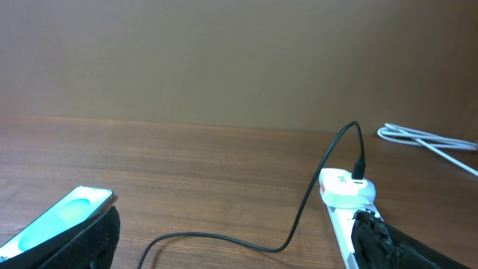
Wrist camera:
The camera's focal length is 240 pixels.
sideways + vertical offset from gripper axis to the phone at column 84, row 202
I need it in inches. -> To line the gripper up with the phone at column 84, row 202 in its own frame, it should move 9.0 in to the left and 6.7 in down.
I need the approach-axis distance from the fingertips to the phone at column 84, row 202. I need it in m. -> To be level with the phone at column 84, row 202, the gripper must still advance 0.211 m.
